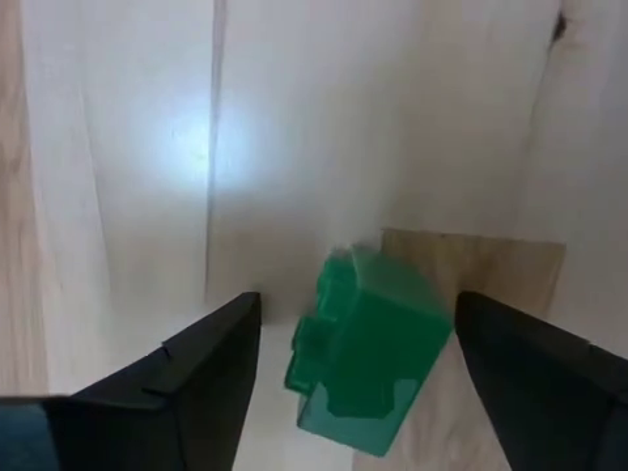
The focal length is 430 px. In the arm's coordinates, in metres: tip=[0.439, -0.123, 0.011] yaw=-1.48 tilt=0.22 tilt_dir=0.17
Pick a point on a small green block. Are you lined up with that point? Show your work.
Small green block: at (366, 347)
Going straight down, the gripper lands at: (358, 313)
Error right in the image ≈ 0.000 m
Error up in the image ≈ 0.000 m
Image right, in the arm's axes = (cos(yaw), sin(yaw)) = (cos(-1.48), sin(-1.48)) = (0.091, -0.996)
Image up, in the arm's axes = (-sin(yaw), cos(yaw)) = (0.996, 0.091)
Move = error right × image right + error up × image up = 0.000 × (0.091, -0.996) + 0.000 × (0.996, 0.091) = (0.000, 0.000) m
Goal = tip + move = (0.439, -0.123) + (0.000, 0.000) = (0.439, -0.123) m
Distance to move = √(0.000² + 0.000²) = 0.000 m
Lined up (within 0.02 m)? 0.000 < 0.02, so yes
